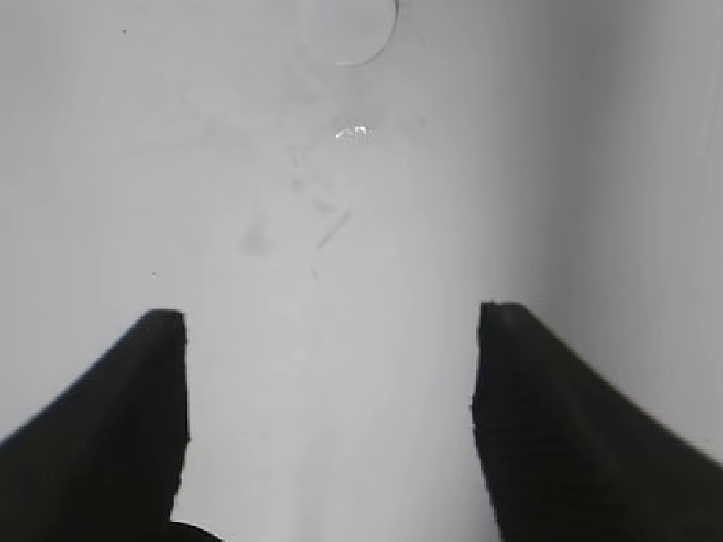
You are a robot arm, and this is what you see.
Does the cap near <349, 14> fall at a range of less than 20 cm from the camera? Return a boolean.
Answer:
False
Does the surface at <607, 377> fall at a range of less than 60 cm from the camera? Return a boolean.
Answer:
True
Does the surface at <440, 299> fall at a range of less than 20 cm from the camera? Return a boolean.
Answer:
False
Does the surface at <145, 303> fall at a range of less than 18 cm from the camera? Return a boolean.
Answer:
False
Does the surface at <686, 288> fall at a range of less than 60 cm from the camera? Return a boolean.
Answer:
True
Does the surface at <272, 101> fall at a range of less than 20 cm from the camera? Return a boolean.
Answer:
False
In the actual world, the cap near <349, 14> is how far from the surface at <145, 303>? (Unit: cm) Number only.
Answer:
15.2
